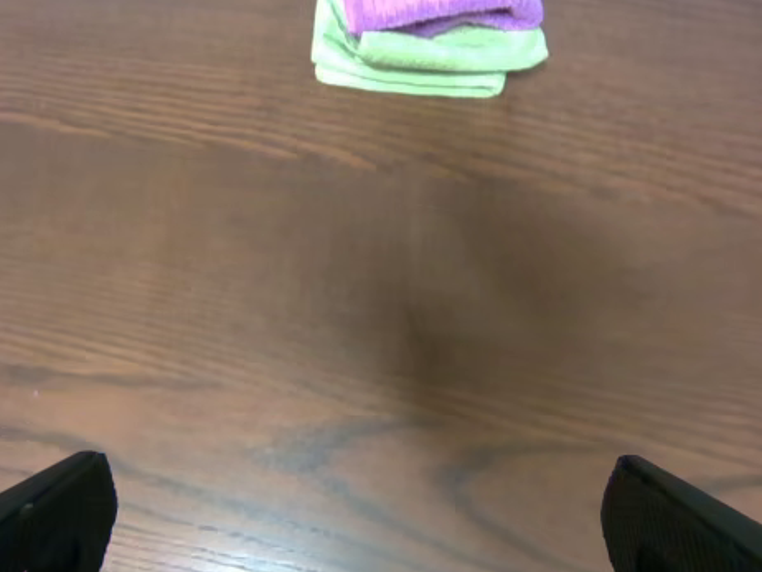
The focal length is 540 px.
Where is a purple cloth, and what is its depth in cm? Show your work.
Position in the image: (413, 18)
Endpoints: (347, 15), (541, 15)
Size in the image = 541 − 347 = 194 px
Real size ≈ 14.5 cm
Distance from the camera = focal length × real size ÷ size in the image = 540 × 14.5 ÷ 194 = 40.4 cm
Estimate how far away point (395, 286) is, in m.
0.38
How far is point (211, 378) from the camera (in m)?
0.36
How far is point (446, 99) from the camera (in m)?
0.43
